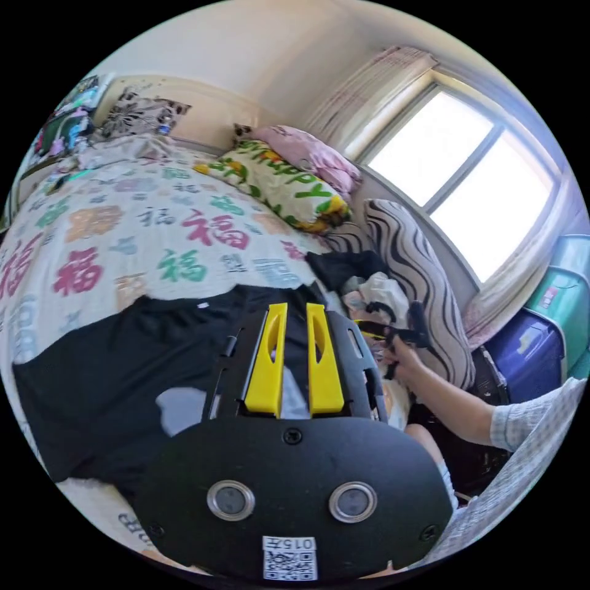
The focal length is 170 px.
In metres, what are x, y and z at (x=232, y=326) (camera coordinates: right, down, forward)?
(-0.120, 0.045, 0.303)

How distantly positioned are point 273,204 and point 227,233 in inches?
17.35

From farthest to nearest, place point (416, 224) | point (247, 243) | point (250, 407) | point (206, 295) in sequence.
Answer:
point (416, 224) → point (247, 243) → point (206, 295) → point (250, 407)

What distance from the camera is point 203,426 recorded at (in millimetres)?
46

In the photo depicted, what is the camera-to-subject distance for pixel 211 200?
0.556 metres

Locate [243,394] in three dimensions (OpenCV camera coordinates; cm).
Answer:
(-2.2, 3.9, 6.3)

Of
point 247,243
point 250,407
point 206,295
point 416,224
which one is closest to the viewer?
point 250,407

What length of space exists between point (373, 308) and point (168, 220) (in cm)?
68.1

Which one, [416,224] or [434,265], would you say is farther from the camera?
[416,224]

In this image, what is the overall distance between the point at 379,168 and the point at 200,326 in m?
1.676

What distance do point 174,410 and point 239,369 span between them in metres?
0.212

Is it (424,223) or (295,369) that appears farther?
(424,223)

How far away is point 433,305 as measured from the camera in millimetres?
510

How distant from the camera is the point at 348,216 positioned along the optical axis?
98.3 cm

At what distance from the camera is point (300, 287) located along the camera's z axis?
47.0cm

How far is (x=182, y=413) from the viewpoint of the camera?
7.00 inches

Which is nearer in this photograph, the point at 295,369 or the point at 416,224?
the point at 295,369

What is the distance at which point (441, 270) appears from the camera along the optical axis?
60.4cm

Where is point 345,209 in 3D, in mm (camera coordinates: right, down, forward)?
(284, -541, 918)

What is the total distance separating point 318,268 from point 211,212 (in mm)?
435

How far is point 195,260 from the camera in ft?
1.147

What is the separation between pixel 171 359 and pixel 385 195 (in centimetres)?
134.1

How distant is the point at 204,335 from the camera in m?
0.259
